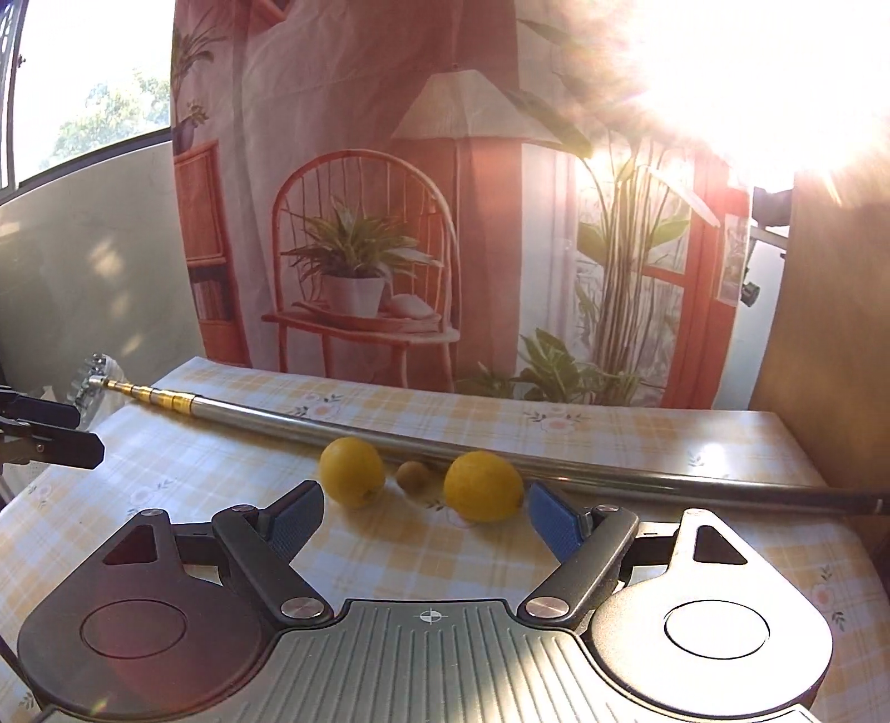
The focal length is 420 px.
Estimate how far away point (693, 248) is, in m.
0.540
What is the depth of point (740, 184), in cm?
45.5
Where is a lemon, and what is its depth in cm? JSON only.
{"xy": [483, 488], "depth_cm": 30.3}
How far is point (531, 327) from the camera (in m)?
0.725
